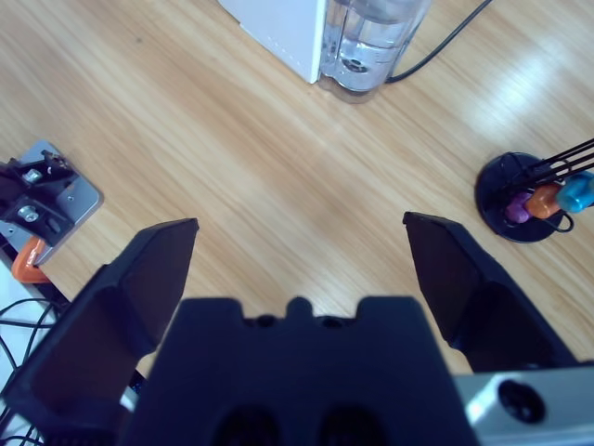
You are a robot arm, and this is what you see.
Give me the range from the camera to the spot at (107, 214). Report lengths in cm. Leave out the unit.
31.8

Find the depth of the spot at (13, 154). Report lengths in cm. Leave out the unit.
32.3

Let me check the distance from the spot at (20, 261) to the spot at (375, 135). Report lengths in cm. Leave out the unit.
42.3

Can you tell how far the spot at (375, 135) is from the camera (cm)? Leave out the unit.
34.1

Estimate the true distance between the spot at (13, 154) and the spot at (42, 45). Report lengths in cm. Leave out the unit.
15.3

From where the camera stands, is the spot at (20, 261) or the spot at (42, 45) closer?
spot at (20, 261)

